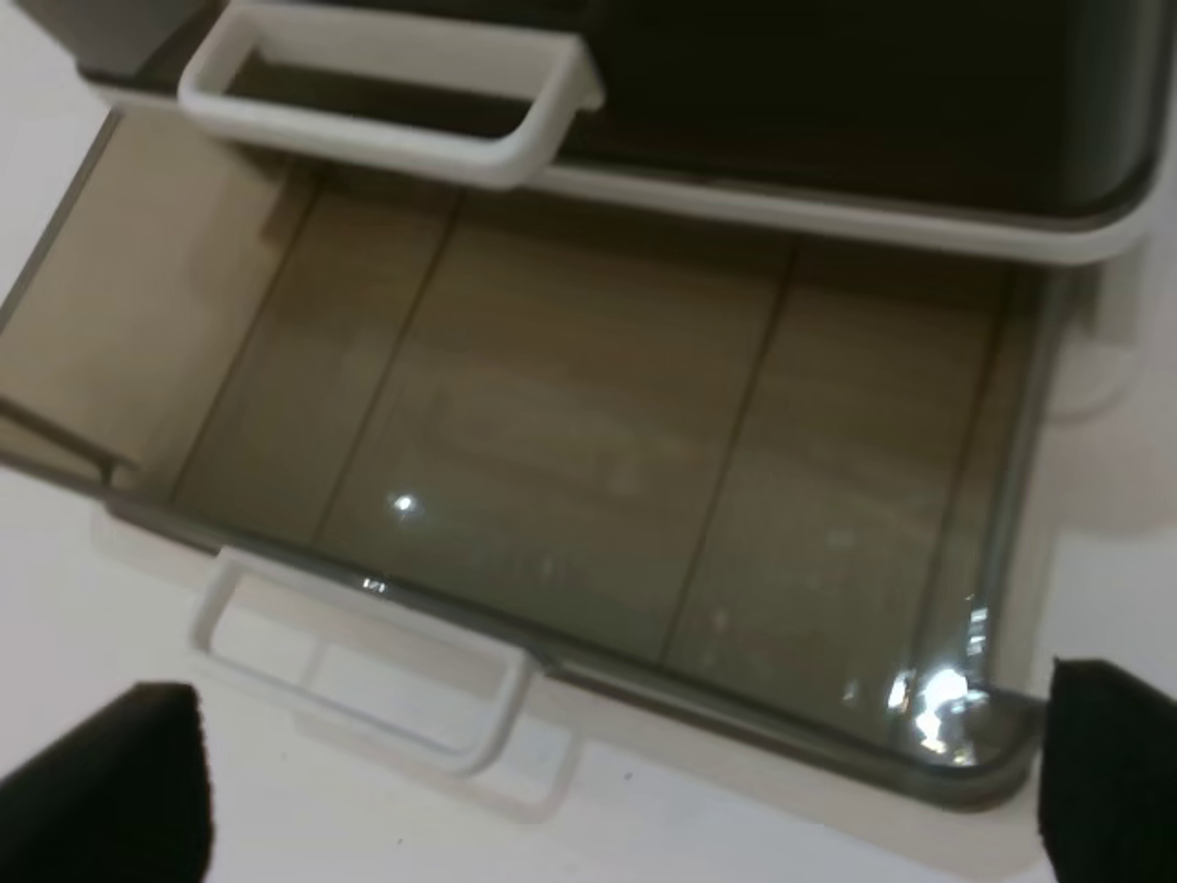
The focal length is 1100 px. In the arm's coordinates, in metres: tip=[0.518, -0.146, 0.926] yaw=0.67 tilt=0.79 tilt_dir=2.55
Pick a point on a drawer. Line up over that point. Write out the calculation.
Drawer: pixel (554, 462)
Spot straight below the gripper: (827, 811)
Gap right in the picture ≈ -0.086 m
Gap up in the picture ≈ 0.119 m
Picture right, in the arm's axes = (cos(yaw), sin(yaw)) = (cos(0.67), sin(0.67)) = (0.784, 0.621)
Picture up, in the arm's axes = (-sin(yaw), cos(yaw)) = (-0.621, 0.784)
Move = gap right * picture right + gap up * picture up = -0.086 * (0.784, 0.621) + 0.119 * (-0.621, 0.784) = (-0.141, 0.040) m
Goal = tip + move = (0.518, -0.146) + (-0.141, 0.040) = (0.377, -0.106) m
Distance to move = sqrt((-0.141)^2 + 0.040^2) = 0.147 m
Lined up to begin with (within 0.02 m)? 0.147 >= 0.02, so no
